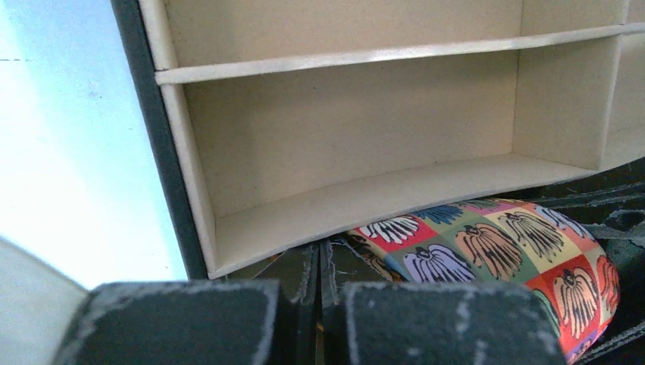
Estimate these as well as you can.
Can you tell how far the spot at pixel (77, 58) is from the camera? 113 mm or so.
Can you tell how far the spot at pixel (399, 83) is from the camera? 152 mm or so.
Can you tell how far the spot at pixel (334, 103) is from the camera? 145 mm or so.
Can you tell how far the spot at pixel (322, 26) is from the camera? 135 mm or so.
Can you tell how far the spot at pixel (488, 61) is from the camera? 165 mm or so.
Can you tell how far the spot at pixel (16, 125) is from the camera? 113 mm or so.
